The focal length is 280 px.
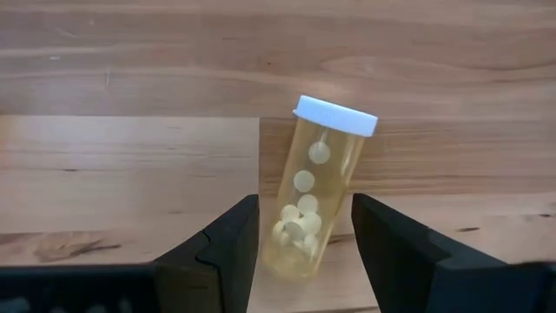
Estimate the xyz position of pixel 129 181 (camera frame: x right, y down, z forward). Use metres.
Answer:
(-0.059, 0.009, 0.107)

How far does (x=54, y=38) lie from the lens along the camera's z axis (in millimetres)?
94

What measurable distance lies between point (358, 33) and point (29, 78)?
117mm

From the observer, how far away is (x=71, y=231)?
4.29 inches

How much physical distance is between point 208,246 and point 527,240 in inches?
5.99

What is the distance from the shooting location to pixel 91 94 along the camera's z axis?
9.9 cm

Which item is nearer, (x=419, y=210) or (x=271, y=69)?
(x=271, y=69)

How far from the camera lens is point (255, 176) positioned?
0.112 m

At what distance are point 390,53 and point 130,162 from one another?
107mm

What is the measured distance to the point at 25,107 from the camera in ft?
0.320

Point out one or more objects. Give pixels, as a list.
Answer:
- clear yellowish bottle (313, 200)

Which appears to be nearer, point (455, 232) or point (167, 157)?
point (167, 157)

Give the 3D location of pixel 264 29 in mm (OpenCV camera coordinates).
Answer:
(-7, -45, 100)

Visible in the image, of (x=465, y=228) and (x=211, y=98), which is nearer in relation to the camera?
(x=211, y=98)

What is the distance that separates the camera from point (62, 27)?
0.306 feet

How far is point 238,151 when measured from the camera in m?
0.109

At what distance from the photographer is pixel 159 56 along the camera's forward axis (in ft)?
0.324

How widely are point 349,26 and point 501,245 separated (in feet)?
0.407
